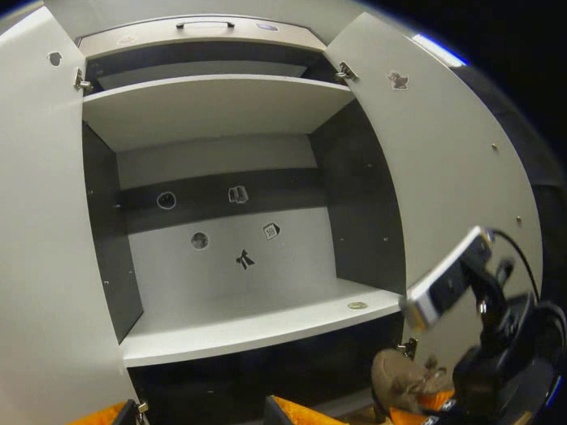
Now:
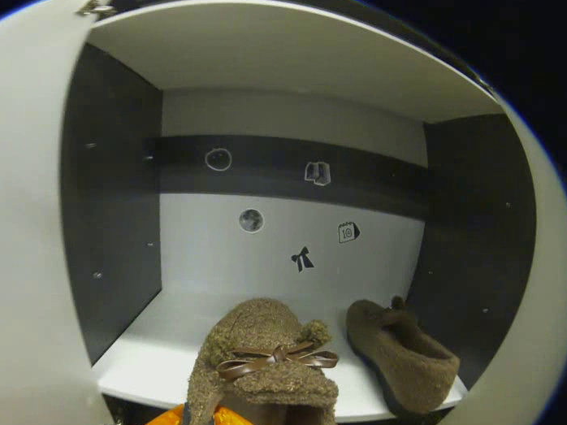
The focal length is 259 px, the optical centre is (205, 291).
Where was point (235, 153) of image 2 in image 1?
[177, 194]
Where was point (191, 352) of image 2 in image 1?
[190, 327]
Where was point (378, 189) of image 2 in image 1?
[283, 195]
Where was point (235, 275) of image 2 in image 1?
[199, 283]
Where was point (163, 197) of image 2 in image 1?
[131, 237]
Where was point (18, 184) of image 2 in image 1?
[69, 206]
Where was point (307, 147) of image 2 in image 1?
[225, 179]
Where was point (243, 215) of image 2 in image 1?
[193, 238]
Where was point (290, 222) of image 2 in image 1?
[227, 234]
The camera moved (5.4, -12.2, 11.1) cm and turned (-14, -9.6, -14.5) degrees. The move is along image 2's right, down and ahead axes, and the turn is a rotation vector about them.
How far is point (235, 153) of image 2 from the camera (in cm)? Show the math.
Same point in image 1: (177, 194)
Lens distortion: too large to triangulate
Depth by eye ≈ 36.7 cm
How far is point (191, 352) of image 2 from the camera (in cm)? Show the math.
Same point in image 1: (190, 327)
Lens distortion: too large to triangulate
Depth by eye ≈ 32.5 cm
